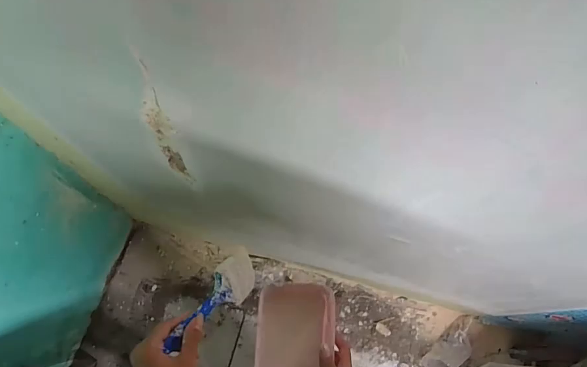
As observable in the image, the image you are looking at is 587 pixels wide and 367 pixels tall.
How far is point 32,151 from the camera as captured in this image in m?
0.715

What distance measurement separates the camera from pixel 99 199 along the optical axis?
3.477 ft

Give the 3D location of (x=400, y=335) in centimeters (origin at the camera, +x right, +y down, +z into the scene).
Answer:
(42.2, 53.8, 138.5)

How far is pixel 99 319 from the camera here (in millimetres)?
1306

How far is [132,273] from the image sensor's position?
4.494 feet

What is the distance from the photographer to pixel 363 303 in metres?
1.406

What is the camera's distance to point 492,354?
1.390 meters

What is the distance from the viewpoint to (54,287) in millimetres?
956

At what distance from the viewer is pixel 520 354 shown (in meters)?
1.354

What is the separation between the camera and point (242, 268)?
53.1cm
